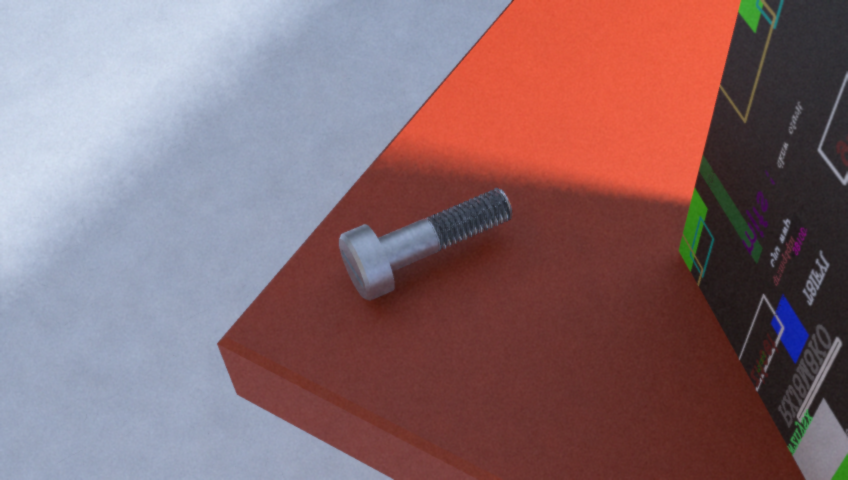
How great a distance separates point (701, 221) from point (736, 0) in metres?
0.12

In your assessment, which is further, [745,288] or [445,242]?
[445,242]

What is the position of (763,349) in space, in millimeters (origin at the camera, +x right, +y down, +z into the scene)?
(79, 25, 217)

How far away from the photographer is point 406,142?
11.33 inches

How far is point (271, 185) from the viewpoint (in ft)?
3.82

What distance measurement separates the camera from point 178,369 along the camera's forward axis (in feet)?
3.26

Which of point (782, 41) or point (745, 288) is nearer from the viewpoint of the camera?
point (782, 41)

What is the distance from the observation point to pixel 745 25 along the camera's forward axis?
193mm

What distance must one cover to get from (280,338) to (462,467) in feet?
0.19

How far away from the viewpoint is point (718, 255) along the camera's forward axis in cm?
23.0

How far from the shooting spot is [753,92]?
0.20 m

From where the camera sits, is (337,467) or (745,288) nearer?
(745,288)

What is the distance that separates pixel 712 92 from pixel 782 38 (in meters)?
0.12

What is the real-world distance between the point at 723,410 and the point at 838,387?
3.9 centimetres

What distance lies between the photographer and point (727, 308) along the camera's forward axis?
0.23 meters

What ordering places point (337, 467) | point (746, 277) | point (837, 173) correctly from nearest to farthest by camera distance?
point (837, 173), point (746, 277), point (337, 467)

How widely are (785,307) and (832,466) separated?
34 mm

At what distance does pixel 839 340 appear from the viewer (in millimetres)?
183

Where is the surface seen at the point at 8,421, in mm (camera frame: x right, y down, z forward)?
(-428, 187, 964)

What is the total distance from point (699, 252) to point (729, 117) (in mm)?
45

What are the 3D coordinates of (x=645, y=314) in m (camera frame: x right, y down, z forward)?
(0.057, 0.019, 0.242)

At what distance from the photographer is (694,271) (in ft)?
0.81

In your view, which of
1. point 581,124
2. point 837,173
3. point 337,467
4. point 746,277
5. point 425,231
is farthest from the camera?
point 337,467
